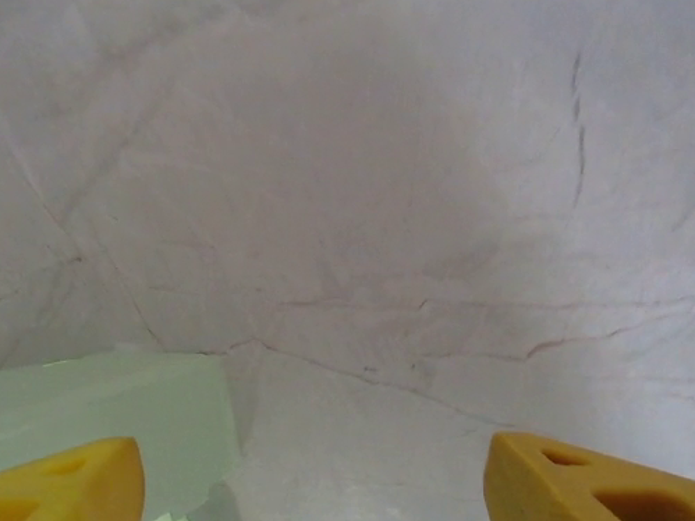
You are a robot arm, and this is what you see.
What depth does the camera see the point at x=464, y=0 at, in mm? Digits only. 174
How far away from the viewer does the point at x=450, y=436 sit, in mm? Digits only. 175
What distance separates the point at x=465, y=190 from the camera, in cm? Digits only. 17.4
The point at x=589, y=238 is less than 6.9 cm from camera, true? no
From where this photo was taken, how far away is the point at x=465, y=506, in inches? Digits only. 6.8
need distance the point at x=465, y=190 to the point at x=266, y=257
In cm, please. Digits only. 7.1
